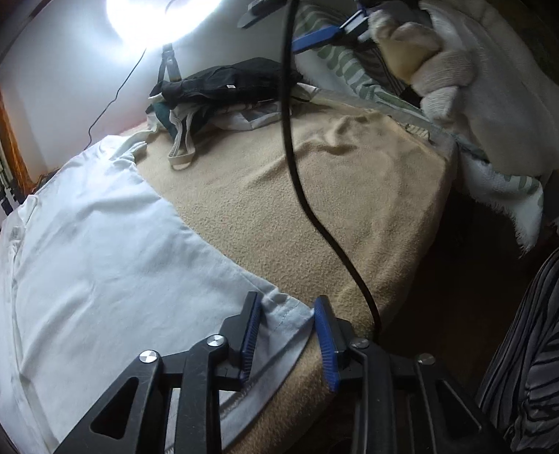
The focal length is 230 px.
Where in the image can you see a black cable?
[289,152]

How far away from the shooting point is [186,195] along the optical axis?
0.199 meters

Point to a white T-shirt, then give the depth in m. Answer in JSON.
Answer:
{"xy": [98, 261], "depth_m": 0.137}

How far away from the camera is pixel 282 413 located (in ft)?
0.256

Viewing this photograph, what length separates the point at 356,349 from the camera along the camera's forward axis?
0.072 metres

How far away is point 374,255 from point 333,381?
0.335ft

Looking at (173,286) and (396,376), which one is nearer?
(396,376)

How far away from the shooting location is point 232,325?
8.8 cm

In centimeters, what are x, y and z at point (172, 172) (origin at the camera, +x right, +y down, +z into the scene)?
(-12.3, -6.5, 23.4)

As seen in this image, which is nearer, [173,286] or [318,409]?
[318,409]

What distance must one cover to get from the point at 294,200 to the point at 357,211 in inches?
2.14

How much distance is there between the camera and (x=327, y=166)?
22.9cm

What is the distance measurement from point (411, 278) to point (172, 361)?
0.499 feet

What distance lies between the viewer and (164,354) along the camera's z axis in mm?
96

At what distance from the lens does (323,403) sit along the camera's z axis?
8.5 centimetres

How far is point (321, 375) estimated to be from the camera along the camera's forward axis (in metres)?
0.091

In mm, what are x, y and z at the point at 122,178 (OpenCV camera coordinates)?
(-188, -60, 216)

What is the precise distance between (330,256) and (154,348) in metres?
0.125

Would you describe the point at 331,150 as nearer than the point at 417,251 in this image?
No

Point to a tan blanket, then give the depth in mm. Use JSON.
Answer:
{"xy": [281, 192], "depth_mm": 197}
